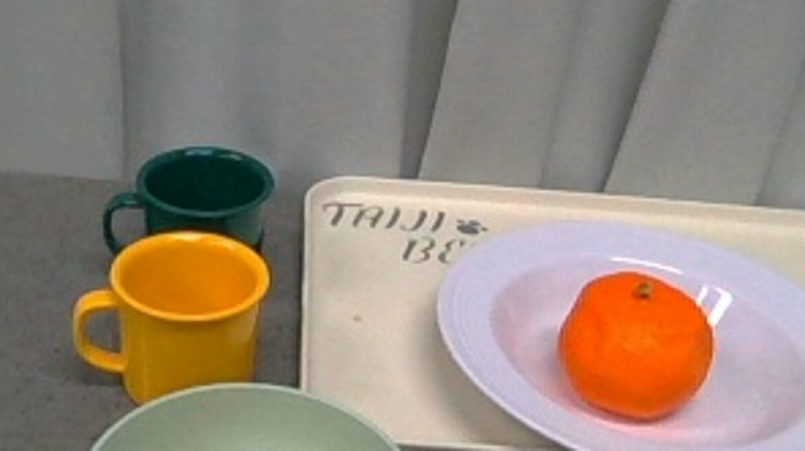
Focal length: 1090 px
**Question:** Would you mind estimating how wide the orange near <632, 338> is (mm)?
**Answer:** 72mm.

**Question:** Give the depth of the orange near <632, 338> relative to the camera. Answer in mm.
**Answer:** 527mm.

